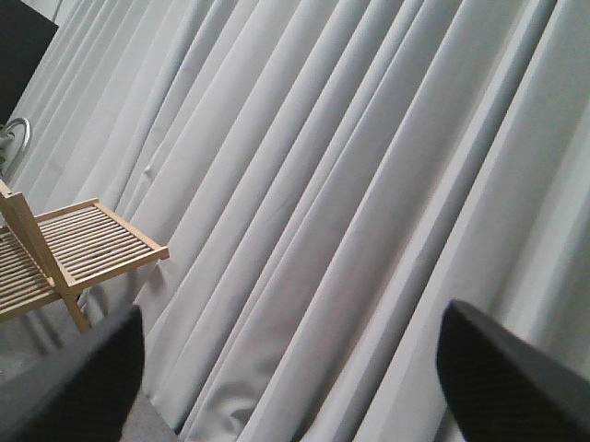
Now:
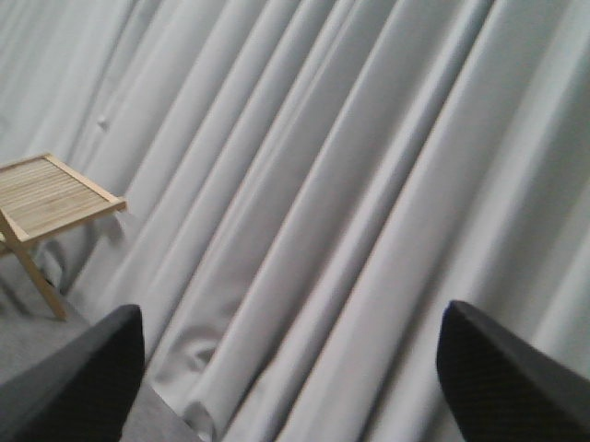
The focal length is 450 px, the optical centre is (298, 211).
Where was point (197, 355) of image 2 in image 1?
[234, 416]
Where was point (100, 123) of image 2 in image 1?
[146, 173]
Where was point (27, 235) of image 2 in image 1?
[74, 280]
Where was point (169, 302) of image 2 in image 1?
[206, 353]
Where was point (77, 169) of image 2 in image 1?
[123, 217]
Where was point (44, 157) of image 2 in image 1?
[93, 203]
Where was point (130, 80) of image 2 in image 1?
[176, 132]
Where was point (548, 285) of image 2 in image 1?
out of view
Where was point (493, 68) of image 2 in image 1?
[537, 128]
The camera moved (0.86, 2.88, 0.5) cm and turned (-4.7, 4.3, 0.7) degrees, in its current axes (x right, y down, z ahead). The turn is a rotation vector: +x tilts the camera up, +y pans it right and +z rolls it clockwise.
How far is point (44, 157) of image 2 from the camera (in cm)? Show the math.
Match in image 1: (93, 203)
Lens distortion: small
Without the rotation = (93, 203) rotated by (4.7, -4.3, -0.7) degrees = (49, 168)
Disparity in y = 168 - 157 = 11 px
Pixels from centre = 168 - 211 = -43 px
Depth = (focal length * move down - pixels from centre * move ahead) / disparity = (450 * 2.88 - (-43) * 0.5) / 11 = (1296 - (-21.5)) / 11 = 1317.5 / 11 = 119.8 cm
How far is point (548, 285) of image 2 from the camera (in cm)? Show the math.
Match in image 1: out of view, so can't triangulate
Estimated depth: about 53.8 cm
